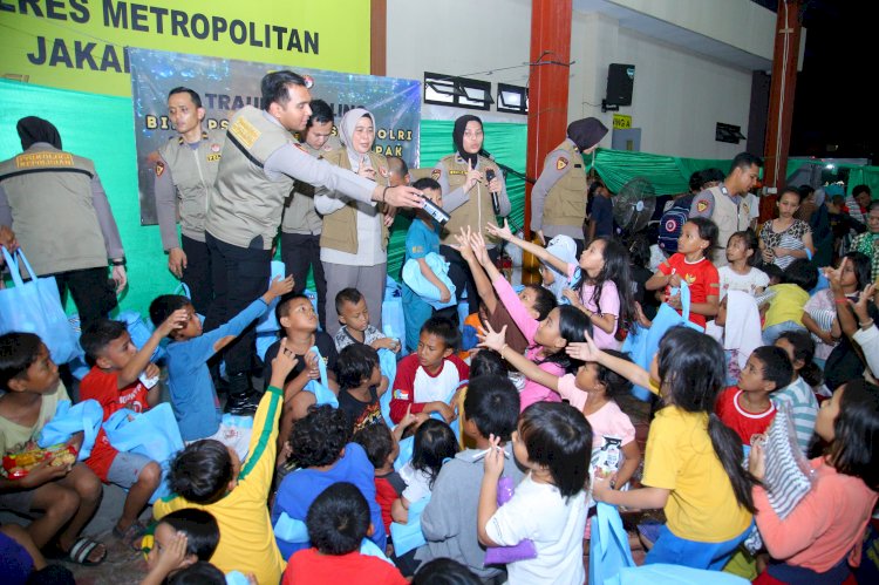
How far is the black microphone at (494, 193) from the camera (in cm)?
438.7
